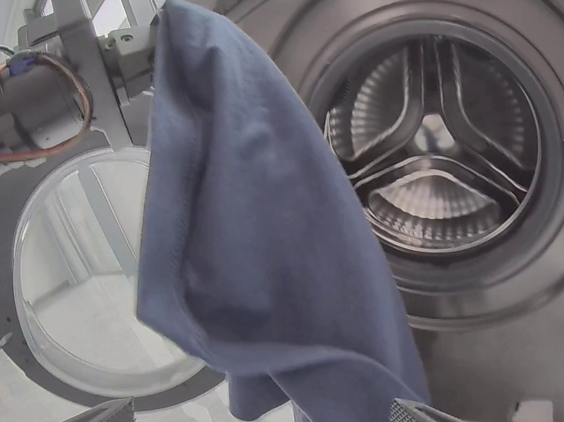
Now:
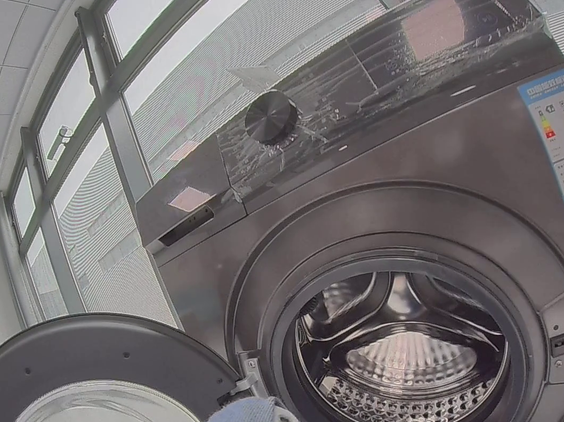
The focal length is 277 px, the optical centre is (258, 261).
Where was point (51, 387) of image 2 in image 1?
[70, 155]
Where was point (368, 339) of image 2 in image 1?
[394, 176]
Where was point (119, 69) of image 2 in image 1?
out of view
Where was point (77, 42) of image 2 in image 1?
out of view
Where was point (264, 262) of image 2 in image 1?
[299, 33]
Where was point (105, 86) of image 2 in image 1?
out of view
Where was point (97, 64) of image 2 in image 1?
out of view
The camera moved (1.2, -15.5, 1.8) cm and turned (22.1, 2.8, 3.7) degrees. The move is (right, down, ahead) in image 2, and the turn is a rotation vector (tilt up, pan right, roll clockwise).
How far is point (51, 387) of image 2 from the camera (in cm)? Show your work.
Same point in image 1: (70, 155)
Lens distortion: too large to triangulate
Estimated depth ~ 27.2 cm
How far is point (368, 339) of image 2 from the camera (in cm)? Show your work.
Same point in image 1: (394, 176)
Lens distortion: too large to triangulate
Estimated depth ~ 59.2 cm
